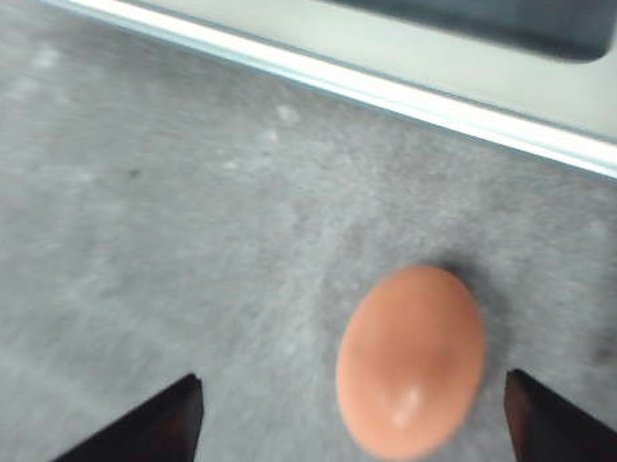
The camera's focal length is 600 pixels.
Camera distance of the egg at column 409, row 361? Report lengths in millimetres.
about 168 mm
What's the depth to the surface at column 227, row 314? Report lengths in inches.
about 8.9 in
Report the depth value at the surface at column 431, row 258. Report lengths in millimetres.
about 211 mm
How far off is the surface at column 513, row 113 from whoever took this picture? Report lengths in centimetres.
about 18.2 cm
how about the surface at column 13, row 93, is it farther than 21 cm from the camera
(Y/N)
Y
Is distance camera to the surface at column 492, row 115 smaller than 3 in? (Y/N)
N
